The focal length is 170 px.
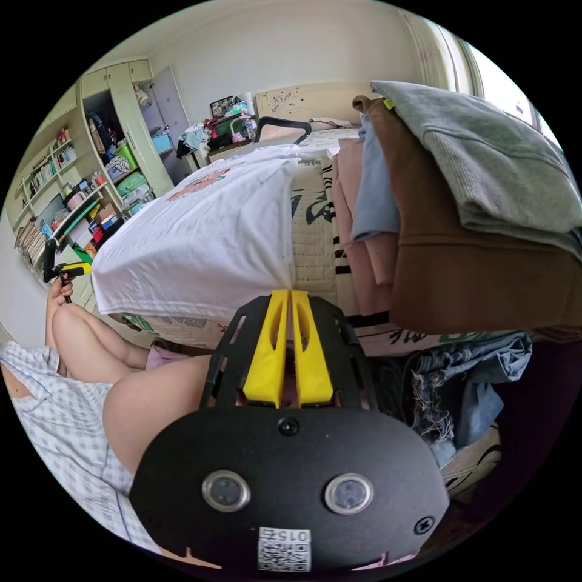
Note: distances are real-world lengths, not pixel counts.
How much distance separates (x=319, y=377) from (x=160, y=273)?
0.289m

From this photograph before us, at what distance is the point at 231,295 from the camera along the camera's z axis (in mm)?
225

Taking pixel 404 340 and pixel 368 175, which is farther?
pixel 404 340

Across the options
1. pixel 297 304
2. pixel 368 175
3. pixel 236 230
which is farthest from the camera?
pixel 236 230

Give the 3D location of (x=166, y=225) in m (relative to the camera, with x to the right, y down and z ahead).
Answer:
(-0.233, -0.128, 0.252)

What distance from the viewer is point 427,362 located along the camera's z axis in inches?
8.60

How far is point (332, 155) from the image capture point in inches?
12.65

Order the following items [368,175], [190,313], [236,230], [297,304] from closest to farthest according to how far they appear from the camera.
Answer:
1. [297,304]
2. [368,175]
3. [236,230]
4. [190,313]

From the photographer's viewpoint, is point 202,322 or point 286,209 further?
point 202,322

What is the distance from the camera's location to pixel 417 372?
0.738ft

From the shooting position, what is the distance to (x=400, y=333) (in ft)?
0.662

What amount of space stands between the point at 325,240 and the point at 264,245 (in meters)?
0.073

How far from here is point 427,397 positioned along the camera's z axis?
212mm

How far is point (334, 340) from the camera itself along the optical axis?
0.080 metres

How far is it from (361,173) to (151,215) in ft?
1.602

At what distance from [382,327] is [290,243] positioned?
0.148 meters

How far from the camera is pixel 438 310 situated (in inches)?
3.65

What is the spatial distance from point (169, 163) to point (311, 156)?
3.059 m

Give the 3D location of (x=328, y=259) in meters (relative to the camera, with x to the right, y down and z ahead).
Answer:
(0.043, -0.039, 0.190)

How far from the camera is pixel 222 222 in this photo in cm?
21.4

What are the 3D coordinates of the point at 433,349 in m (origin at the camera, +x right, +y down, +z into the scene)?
(0.243, 0.095, 0.223)

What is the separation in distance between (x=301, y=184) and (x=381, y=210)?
203 mm
